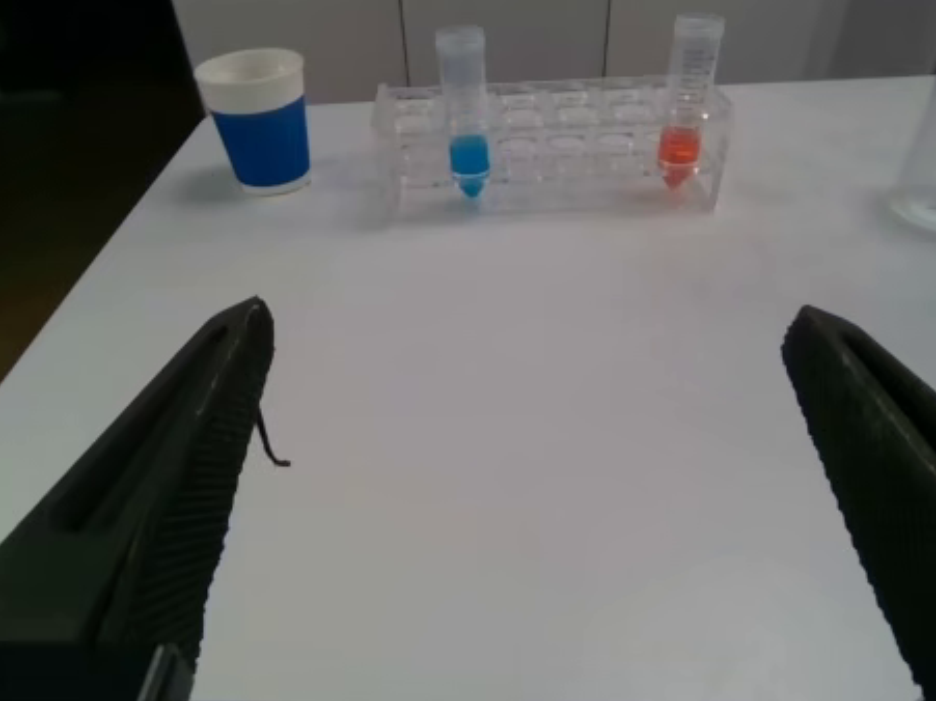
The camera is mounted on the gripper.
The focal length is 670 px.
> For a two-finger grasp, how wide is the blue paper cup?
6.3 cm
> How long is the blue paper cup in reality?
10.7 cm
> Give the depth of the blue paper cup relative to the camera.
50.4 cm
